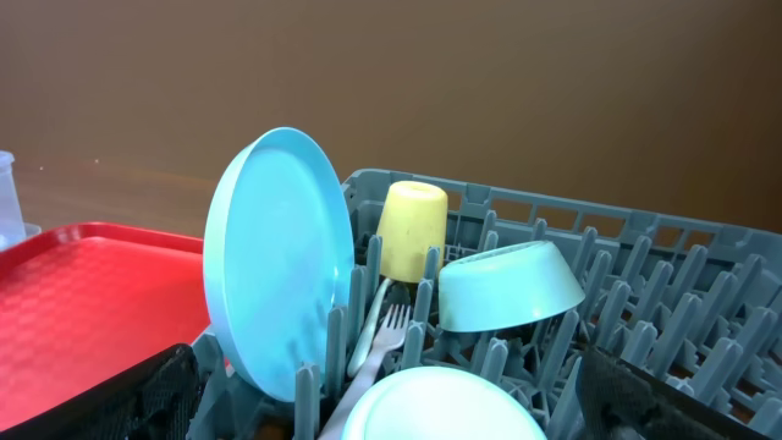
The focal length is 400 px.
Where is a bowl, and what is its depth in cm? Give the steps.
Position in the image: (508, 286)
Edge pixels: (439, 300), (572, 274)
Span in pixels = √((572 - 439)² + (300 - 274)²) = 136 px
Real span ≈ 10.1 cm
Distance from the camera = focal length × real span / span in pixels = 400 × 10.1 / 136 = 29.7 cm
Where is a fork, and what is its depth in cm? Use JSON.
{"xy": [389, 340], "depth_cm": 31.5}
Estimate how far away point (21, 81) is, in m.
0.669
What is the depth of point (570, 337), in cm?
29.1
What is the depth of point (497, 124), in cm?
56.9
